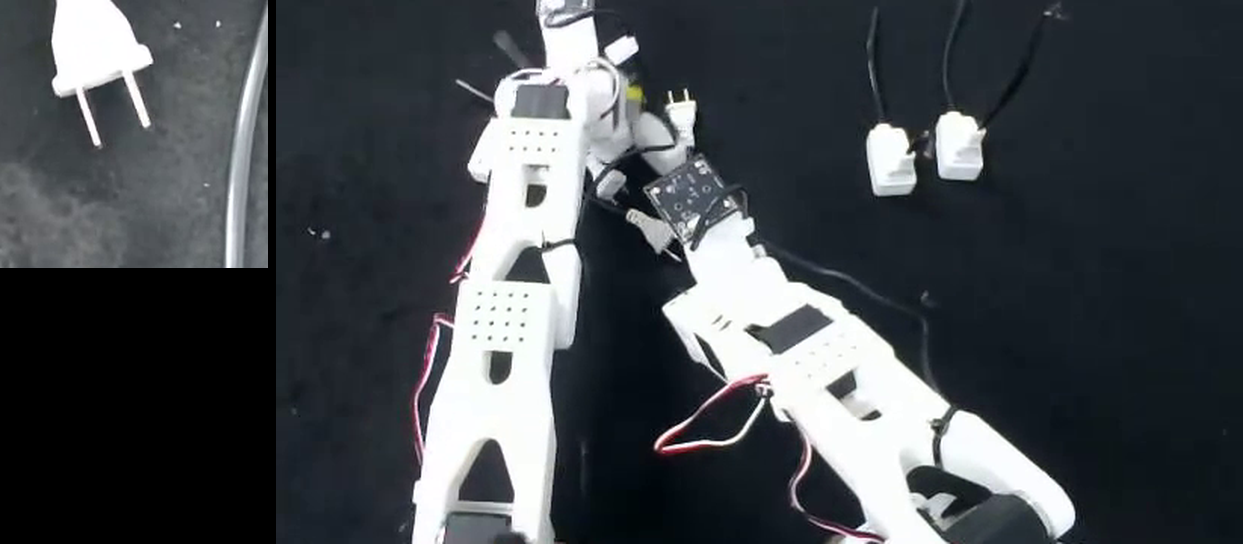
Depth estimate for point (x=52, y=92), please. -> 162mm
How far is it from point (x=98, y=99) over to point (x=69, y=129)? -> 11mm
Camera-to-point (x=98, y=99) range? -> 163mm
